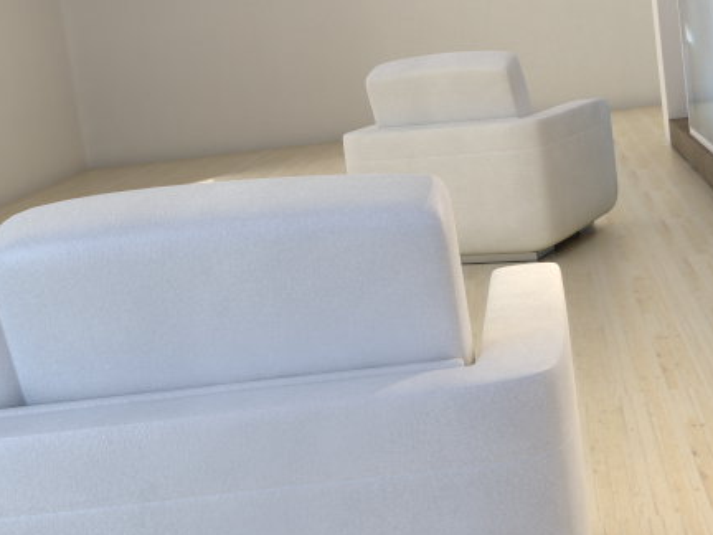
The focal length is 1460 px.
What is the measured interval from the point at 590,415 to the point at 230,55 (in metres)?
9.11

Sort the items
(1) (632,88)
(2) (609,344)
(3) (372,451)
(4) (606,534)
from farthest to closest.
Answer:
(1) (632,88) > (2) (609,344) > (4) (606,534) > (3) (372,451)

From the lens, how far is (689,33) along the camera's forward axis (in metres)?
7.62

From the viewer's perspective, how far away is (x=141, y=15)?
40.7 feet

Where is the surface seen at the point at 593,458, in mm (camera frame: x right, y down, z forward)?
(544, 439, 3348)

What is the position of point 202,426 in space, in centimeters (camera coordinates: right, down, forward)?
(-20, 21, 200)

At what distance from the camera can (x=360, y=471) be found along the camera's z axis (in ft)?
6.51

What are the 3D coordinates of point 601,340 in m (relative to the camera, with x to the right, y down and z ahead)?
(0.74, 0.22, 4.41)

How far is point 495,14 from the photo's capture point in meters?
12.1

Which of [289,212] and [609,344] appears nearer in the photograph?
[289,212]

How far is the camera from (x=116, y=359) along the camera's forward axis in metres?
2.11

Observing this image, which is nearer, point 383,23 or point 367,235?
point 367,235

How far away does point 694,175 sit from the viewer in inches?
300

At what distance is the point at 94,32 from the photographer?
1247cm

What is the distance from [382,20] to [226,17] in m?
1.29

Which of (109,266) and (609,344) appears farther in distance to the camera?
(609,344)

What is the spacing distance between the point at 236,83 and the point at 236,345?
34.4 feet

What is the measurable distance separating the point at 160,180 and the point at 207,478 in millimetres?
9082

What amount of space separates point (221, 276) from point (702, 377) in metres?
2.16

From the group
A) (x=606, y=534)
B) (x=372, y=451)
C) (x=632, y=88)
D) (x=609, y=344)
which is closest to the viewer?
(x=372, y=451)

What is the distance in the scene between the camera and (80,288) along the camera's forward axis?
6.78ft

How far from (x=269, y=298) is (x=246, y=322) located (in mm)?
52

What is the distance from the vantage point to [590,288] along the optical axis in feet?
17.0
